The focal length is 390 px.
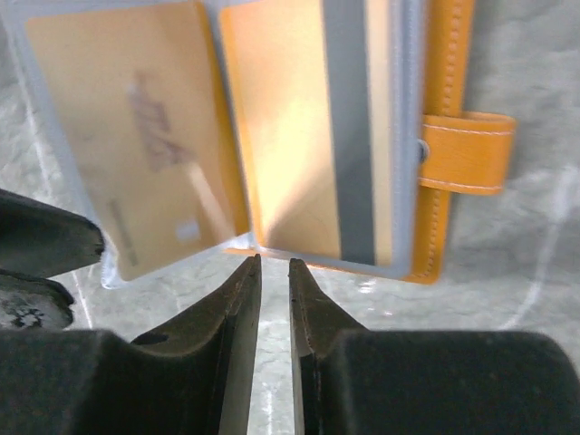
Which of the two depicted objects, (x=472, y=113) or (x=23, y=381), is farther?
(x=472, y=113)

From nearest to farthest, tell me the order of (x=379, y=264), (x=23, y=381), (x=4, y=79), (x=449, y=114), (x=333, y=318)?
(x=23, y=381) < (x=333, y=318) < (x=449, y=114) < (x=379, y=264) < (x=4, y=79)

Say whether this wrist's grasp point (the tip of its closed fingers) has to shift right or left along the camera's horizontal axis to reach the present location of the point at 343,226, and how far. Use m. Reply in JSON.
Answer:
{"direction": "right", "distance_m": 0.024}

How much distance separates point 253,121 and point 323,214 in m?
0.040

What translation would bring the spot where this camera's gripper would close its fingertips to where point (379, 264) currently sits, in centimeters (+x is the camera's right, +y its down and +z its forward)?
(3.7, -0.2, -1.4)

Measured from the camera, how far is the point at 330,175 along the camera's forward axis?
12.9 centimetres

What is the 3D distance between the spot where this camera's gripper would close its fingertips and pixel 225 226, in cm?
2.4

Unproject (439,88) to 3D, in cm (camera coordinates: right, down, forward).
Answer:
(4.3, -3.7, 11.3)

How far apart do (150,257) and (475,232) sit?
0.113 meters

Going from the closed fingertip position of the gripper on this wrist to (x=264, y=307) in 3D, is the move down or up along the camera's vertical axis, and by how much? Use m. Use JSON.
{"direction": "down", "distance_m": 0.024}

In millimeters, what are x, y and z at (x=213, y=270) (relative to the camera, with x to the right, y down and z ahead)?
(-36, 25, 187)

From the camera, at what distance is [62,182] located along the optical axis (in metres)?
0.203

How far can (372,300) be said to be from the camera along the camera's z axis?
6.30 inches

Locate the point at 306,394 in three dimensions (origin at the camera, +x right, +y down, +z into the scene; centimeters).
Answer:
(0.2, 2.3, 5.0)

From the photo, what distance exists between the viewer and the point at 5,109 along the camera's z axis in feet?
0.646

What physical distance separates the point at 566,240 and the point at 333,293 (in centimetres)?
8.5

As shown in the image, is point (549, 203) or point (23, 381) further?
point (549, 203)

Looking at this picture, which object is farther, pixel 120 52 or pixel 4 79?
pixel 4 79

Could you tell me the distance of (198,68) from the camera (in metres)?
0.133

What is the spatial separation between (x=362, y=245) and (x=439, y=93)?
53 millimetres

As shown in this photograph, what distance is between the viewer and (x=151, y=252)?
0.139 meters

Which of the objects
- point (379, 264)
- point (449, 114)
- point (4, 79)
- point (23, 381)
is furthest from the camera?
point (4, 79)

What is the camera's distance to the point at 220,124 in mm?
143

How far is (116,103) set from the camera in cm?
12.2

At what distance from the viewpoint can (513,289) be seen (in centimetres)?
13.6

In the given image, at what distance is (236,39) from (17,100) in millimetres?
134

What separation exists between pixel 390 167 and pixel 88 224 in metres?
0.100
